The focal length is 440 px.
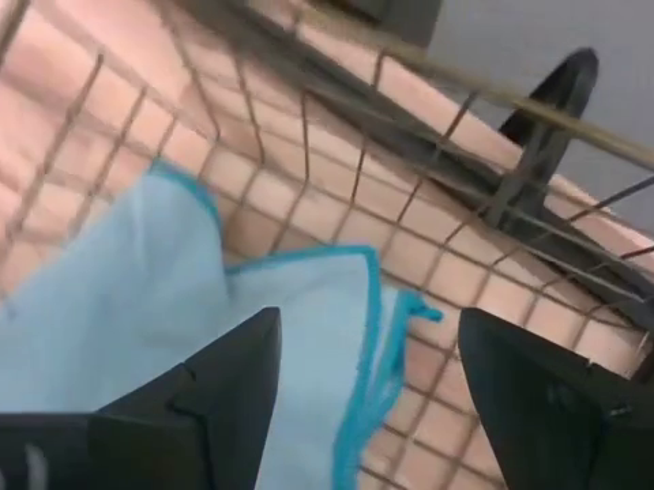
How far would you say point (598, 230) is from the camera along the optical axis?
0.223 meters

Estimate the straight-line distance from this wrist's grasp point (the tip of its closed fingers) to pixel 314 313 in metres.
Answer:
0.113

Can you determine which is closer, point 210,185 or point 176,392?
point 176,392

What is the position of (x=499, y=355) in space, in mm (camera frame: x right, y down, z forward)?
(33, 22, 85)

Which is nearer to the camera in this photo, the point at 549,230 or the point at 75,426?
the point at 75,426

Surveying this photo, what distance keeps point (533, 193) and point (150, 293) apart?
7.77 inches

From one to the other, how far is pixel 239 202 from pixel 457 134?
0.412 feet

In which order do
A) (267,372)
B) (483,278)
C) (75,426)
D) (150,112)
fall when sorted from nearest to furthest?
(75,426)
(267,372)
(483,278)
(150,112)

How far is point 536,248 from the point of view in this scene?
0.753 feet

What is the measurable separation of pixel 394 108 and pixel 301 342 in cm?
12.9

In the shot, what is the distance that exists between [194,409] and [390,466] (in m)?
0.209

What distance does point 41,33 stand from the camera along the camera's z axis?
0.884ft

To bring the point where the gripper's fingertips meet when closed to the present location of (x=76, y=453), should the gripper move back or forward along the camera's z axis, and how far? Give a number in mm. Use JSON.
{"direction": "back", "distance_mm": 73}

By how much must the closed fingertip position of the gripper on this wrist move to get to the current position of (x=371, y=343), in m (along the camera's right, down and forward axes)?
(0.010, 0.029, 0.106)

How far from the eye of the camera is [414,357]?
0.239 meters

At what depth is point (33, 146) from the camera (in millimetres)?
266

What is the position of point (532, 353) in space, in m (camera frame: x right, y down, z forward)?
(0.036, 0.019, 0.077)

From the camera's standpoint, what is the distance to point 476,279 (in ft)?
0.784

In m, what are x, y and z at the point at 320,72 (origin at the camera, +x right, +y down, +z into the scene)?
(-0.003, -0.093, 0.239)

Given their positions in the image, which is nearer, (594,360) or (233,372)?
(233,372)

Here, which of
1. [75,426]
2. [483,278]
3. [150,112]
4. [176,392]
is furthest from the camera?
[150,112]

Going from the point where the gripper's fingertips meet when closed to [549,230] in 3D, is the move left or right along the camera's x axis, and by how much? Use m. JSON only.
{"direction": "right", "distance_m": 0.099}

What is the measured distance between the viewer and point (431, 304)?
0.240 metres

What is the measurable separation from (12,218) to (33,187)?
23mm

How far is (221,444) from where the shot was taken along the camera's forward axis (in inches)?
2.59

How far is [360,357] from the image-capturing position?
0.214 m

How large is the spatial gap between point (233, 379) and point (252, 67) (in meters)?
0.227
